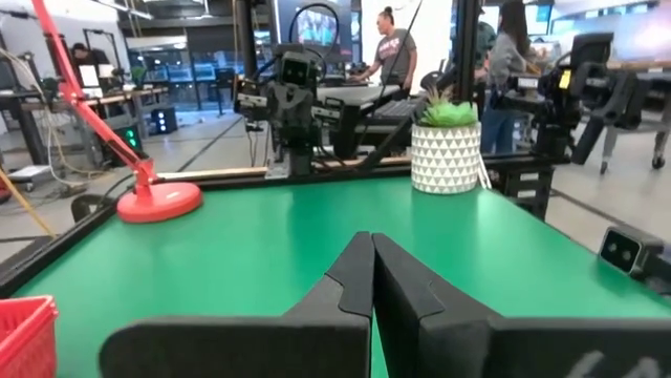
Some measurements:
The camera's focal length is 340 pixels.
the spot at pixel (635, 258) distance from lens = 14.3 inches
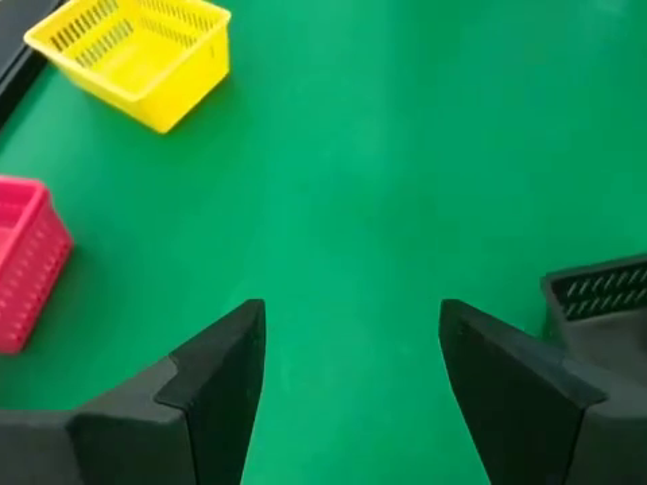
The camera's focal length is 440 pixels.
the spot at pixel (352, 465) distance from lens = 9.5 inches
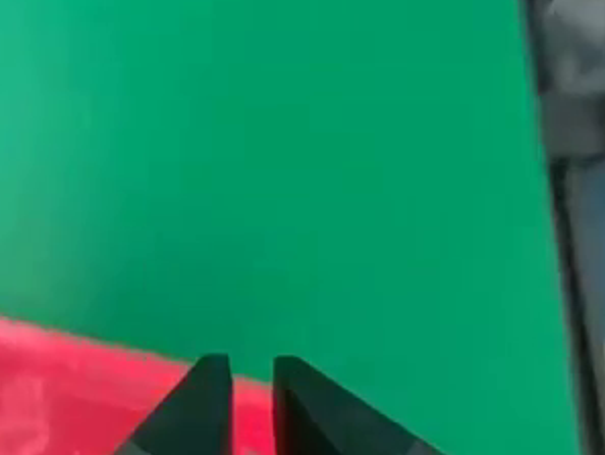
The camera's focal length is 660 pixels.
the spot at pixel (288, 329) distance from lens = 9.4 inches
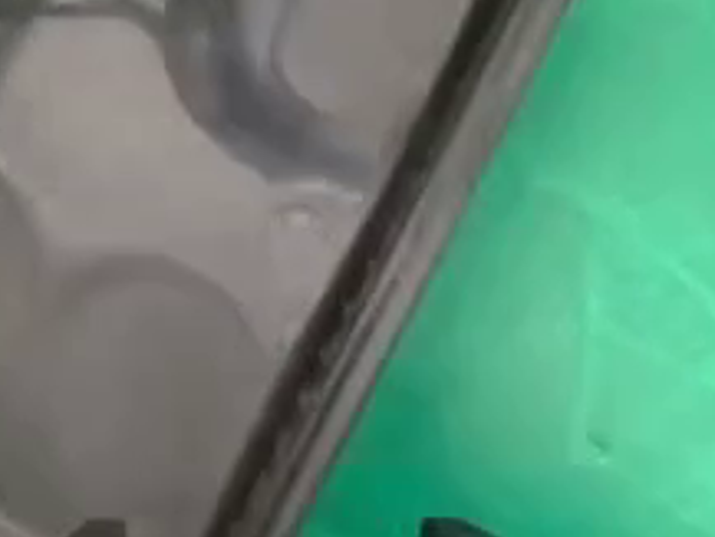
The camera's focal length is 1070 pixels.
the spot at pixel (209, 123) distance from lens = 6.4 inches
